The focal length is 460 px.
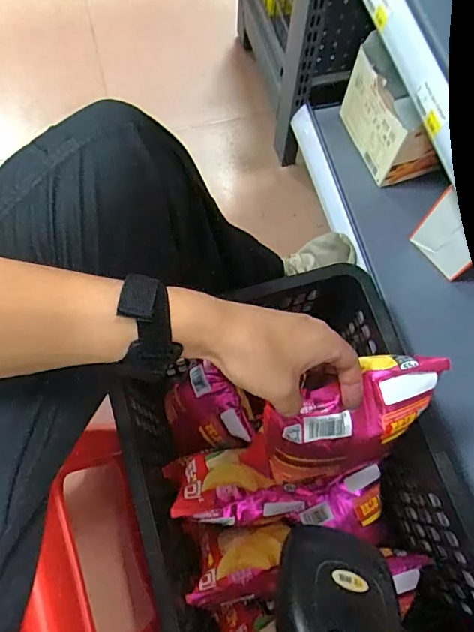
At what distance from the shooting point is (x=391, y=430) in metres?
0.395

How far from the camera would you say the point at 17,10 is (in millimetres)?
1056

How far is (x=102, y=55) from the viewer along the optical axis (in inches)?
42.00

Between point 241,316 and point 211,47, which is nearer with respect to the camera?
point 241,316

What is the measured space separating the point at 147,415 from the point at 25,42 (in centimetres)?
93.3

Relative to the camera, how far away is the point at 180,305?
29.2 centimetres

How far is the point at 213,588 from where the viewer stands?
52.8 cm

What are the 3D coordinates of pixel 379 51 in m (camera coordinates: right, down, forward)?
(0.212, -0.395, 0.693)

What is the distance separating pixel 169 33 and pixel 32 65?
0.324 metres

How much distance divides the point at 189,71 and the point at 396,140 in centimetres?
59.6

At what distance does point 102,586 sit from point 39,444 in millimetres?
463

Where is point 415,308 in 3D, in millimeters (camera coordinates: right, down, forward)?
(283, -11, 735)

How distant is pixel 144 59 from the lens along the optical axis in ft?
3.430

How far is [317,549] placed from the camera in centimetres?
27.3

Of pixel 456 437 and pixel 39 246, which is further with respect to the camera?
pixel 456 437

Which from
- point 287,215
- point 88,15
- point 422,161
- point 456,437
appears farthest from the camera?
point 88,15

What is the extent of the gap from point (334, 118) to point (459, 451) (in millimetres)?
577

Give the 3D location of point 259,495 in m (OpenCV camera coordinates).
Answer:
(0.026, 0.206, 0.531)

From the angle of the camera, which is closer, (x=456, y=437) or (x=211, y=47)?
(x=456, y=437)

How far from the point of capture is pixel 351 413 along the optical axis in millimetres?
391

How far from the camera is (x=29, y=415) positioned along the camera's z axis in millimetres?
317

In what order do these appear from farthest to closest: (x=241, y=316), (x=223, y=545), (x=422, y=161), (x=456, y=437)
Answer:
1. (x=422, y=161)
2. (x=456, y=437)
3. (x=223, y=545)
4. (x=241, y=316)

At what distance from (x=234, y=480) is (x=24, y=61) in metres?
1.061
